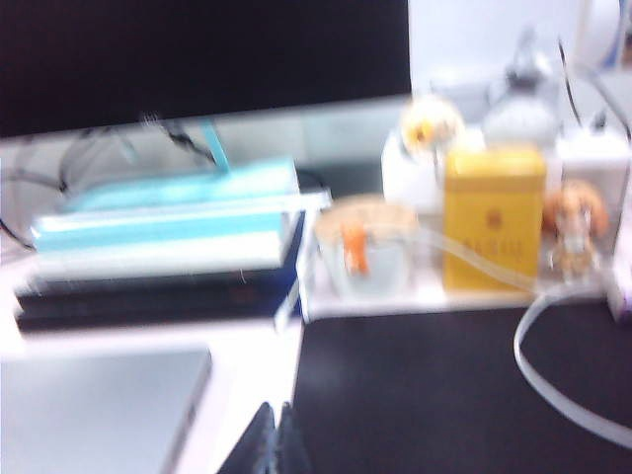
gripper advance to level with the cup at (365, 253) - 27.7 centimeters
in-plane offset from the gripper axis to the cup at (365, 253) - Right 4.3 centimeters, then down 14.5 centimeters
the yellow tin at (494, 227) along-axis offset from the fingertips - 29.3 centimeters
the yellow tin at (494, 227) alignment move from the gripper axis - Right 15.9 centimeters, then down 12.5 centimeters
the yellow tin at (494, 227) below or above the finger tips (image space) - Above
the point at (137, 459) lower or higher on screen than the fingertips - Lower
